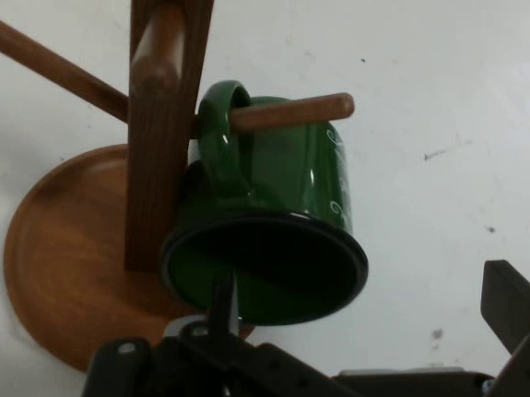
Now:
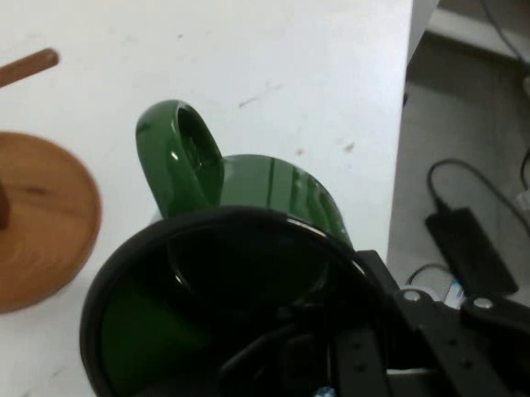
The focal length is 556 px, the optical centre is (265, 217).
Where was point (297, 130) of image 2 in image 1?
[488, 200]
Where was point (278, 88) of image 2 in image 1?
[469, 144]
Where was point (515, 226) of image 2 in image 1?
out of view
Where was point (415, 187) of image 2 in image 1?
hidden
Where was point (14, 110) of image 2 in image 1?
hidden
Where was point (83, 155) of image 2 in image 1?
hidden
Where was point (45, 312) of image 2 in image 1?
hidden
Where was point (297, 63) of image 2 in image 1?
[490, 116]
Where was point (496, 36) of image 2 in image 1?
out of view
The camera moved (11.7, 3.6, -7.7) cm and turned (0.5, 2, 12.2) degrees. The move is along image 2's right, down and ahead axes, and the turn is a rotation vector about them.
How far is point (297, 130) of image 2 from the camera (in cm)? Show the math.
Match in image 1: (488, 200)
Lens distortion: small
With the camera's turn undone = (488, 200) rotated by (-0.5, -2, -12.2) degrees = (458, 161)
Disparity in x = 458 - 297 = 161 px
Pixels from centre = 458 - 265 = 193 px
Depth = (focal length * move right - pixels from centre * move ahead) / disparity = (556 * 11.7 - 193 * (-7.7)) / 161 = (6505.2 - (-1486.1)) / 161 = 7991.3 / 161 = 49.6 cm
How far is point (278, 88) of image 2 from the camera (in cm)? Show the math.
Match in image 1: (469, 144)
Lens distortion: small
With the camera's turn undone = (469, 144) rotated by (-0.5, -2, -12.2) degrees = (428, 111)
Disparity in x = 428 - 278 = 150 px
Pixels from centre = 428 - 265 = 163 px
Depth = (focal length * move right - pixels from centre * move ahead) / disparity = (556 * 11.7 - 163 * (-7.7)) / 150 = (6505.2 - (-1255.1)) / 150 = 7760.3 / 150 = 51.7 cm
